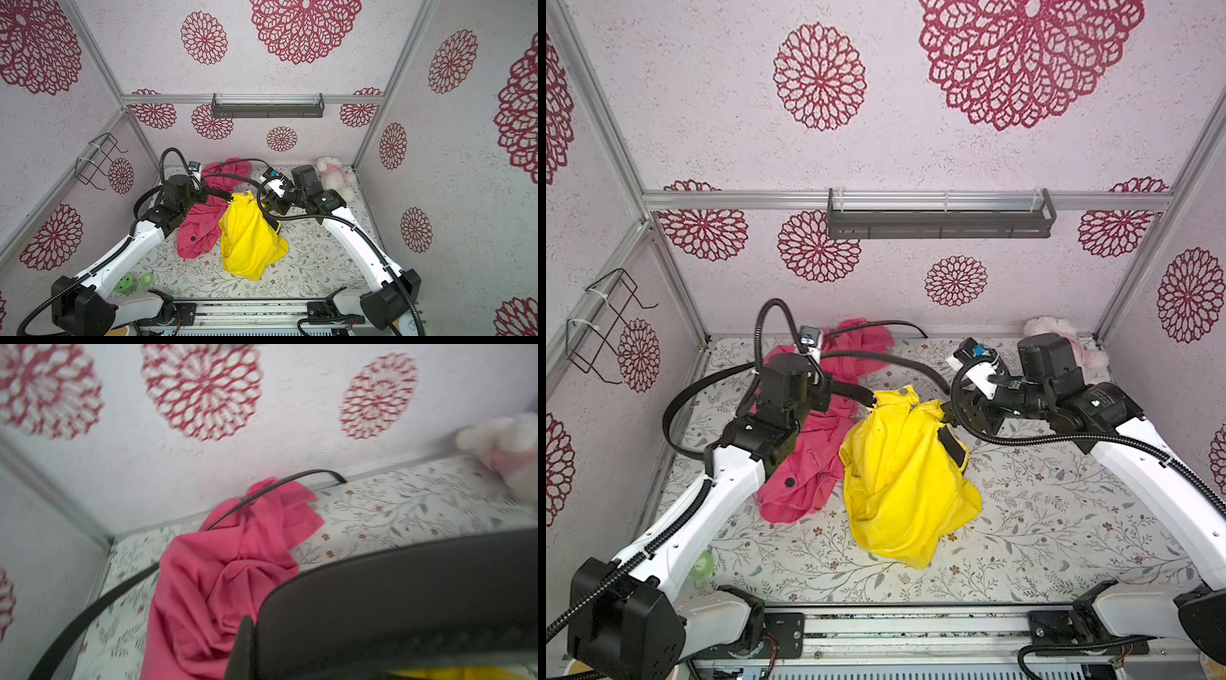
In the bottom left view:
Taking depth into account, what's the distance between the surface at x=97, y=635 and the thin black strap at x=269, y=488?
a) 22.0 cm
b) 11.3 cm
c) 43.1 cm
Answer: c)
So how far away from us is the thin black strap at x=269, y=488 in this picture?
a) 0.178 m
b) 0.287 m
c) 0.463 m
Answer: c)
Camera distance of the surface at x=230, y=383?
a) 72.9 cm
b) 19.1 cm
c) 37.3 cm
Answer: c)
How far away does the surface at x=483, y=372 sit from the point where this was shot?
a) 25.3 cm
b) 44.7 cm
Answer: b)
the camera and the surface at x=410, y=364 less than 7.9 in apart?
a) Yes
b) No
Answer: b)
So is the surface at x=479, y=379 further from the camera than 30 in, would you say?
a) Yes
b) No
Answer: b)
